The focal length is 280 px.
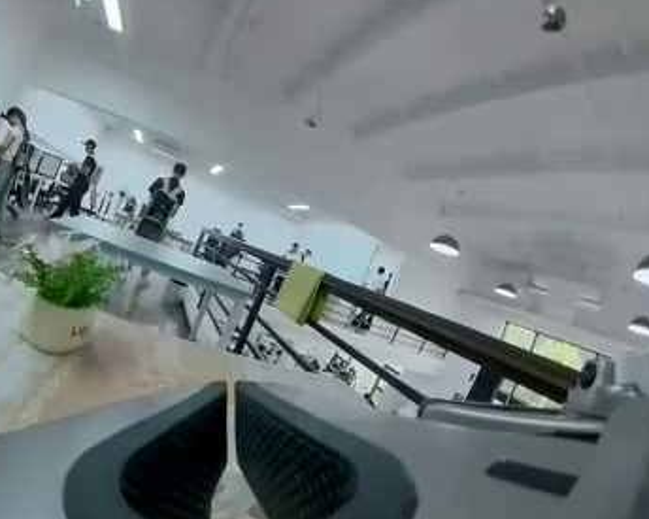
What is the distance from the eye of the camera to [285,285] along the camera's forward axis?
4.890ft

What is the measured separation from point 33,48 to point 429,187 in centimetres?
702.8

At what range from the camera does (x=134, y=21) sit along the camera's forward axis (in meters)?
2.564

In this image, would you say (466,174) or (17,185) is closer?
(17,185)

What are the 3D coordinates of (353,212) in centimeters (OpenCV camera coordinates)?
(55.9, -87.2, 547.6)

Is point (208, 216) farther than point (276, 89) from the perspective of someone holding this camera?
Yes

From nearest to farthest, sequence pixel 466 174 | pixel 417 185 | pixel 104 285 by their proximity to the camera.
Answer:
1. pixel 104 285
2. pixel 466 174
3. pixel 417 185

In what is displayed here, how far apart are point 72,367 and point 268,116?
15.787 feet

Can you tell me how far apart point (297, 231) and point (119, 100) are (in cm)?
390.1

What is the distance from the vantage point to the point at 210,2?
93.95 inches

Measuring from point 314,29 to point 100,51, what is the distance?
10.358 ft

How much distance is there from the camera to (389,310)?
0.988 meters

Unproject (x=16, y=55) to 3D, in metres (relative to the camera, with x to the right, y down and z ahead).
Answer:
(-3.744, -2.795, 1.738)

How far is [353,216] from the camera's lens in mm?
5495

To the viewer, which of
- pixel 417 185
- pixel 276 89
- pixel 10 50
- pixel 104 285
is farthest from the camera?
pixel 417 185

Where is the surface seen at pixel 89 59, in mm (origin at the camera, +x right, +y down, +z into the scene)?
(-3206, -3063, 2670)

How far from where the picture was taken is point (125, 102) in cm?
317.7

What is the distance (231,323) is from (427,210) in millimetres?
5347

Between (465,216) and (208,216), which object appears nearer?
(208,216)

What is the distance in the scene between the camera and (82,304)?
1.034 ft

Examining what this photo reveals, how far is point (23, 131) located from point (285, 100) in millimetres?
3893

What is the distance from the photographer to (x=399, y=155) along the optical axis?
5.103 m

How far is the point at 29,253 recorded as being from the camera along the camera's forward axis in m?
0.234
